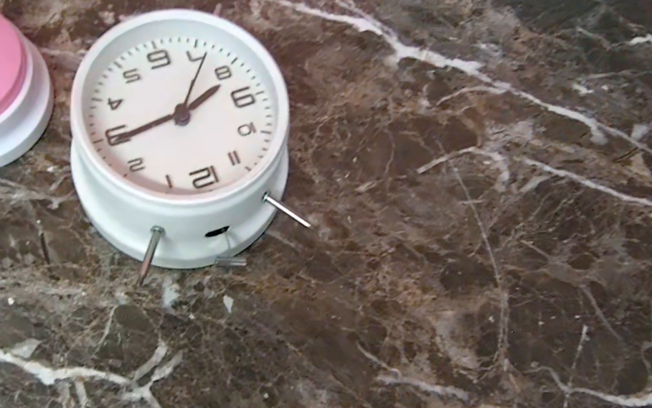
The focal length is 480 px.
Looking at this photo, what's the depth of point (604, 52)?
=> Roughly 38.5 centimeters from the viewpoint.
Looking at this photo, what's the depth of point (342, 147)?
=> Roughly 29.8 centimeters from the viewpoint.
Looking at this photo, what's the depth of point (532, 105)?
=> Roughly 34.9 centimeters from the viewpoint.
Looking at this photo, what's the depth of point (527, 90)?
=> Roughly 35.4 centimeters from the viewpoint.
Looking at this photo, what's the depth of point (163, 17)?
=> Roughly 23.5 centimeters from the viewpoint.
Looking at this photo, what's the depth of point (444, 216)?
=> Roughly 29.8 centimeters from the viewpoint.
